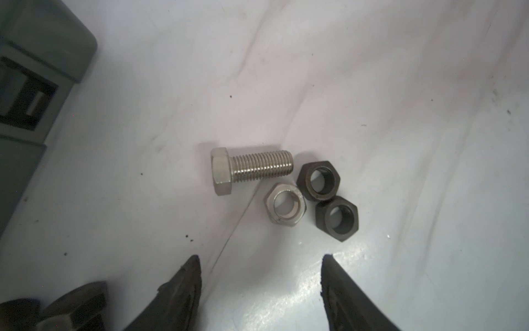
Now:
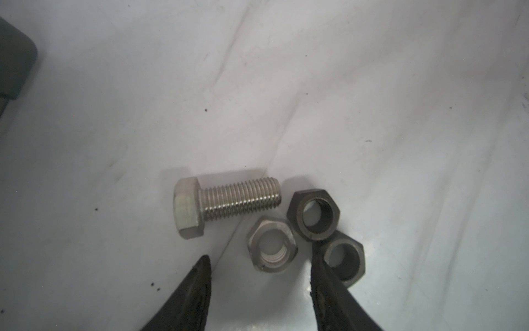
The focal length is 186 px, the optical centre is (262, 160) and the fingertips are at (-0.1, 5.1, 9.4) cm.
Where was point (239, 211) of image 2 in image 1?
[260, 175]
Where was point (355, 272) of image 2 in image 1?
[350, 228]
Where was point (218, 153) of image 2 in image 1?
[241, 131]
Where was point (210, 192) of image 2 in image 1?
[238, 159]
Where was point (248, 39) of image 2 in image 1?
[265, 40]
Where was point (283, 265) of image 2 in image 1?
[294, 220]
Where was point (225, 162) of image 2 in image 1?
[246, 139]
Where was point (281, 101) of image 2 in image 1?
[292, 90]
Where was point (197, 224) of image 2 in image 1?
[230, 182]
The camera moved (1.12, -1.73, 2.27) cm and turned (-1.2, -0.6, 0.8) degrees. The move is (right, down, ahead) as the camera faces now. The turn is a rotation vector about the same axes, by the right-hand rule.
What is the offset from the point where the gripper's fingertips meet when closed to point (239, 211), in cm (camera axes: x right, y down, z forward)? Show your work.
Same point in image 1: (260, 175)
Lens distortion: small
Without the rotation = (260, 175) rotated by (1.2, 0.6, -0.8) degrees = (262, 171)
Parallax in y = 171 - 211 = -40 px
Pixels from centre = 171 - 160 = 11 px
Depth = (focal length * move down - pixels from centre * move ahead) / parallax = (186 * (-1.73) - 11 * 2.27) / (-40) = (-321.78 - 24.97) / (-40) = -346.75 / (-40) = 8.7 cm
Right of the camera ≈ -1.1 cm
Down from the camera ≈ 2.2 cm
Offset = (right, down, depth) - fingertips = (-1.1, 2.2, 8.7) - (-0.1, 5.1, 9.4) = (-1.0, -2.9, -0.7) cm
Between the fingers? no
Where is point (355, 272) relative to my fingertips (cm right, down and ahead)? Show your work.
Same point in image 1: (350, 228)
Lens distortion: small
Without the rotation = (350, 228) rotated by (1.2, 0.6, -0.8) degrees = (353, 223)
Parallax in y = 223 - 272 = -49 px
Pixels from centre = 223 - 160 = 63 px
Depth = (focal length * move down - pixels from centre * move ahead) / parallax = (186 * (-1.73) - 63 * 2.27) / (-49) = (-321.78 - 143.01) / (-49) = -464.79 / (-49) = 9.5 cm
Right of the camera ≈ 4.8 cm
Down from the camera ≈ 5.4 cm
Offset = (right, down, depth) - fingertips = (4.8, 5.4, 9.5) - (-0.1, 5.1, 9.4) = (4.9, 0.3, 0.1) cm
Between the fingers? maybe
